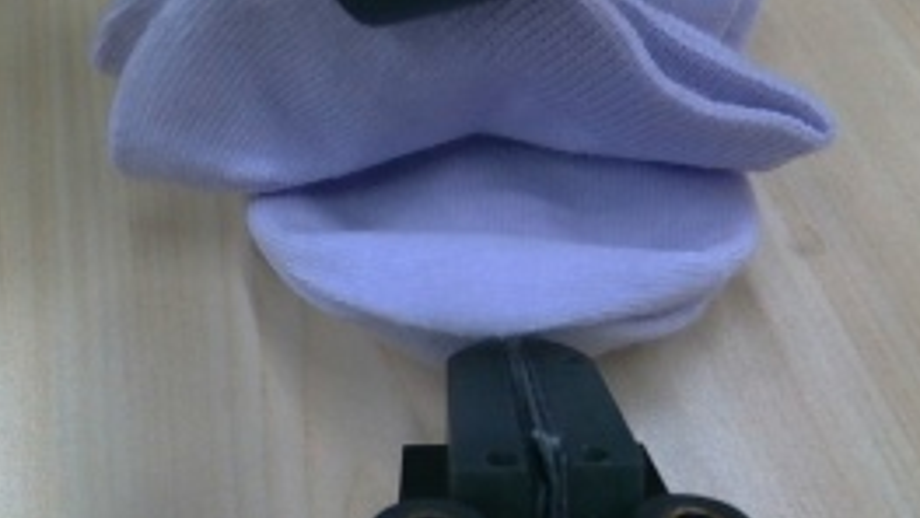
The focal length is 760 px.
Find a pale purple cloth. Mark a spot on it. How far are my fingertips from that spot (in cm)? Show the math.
Where the fingertips would meet: at (506, 404), depth ≈ 11.2 cm
Pale purple cloth: at (491, 155), depth ≈ 11.2 cm
Ahead = object depth - fingertip depth = 11.2 - 11.2 = 0.0 cm
Right of the fingertips ≈ -0.2 cm
Down from the fingertips ≈ -3.7 cm
Distance = √(ahead² + right² + down²) = √(0.0² + (-0.2)² + (-3.7)²) = 3.7 cm
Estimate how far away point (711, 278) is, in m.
0.098
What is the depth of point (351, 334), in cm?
12.6
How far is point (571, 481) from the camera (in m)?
0.070
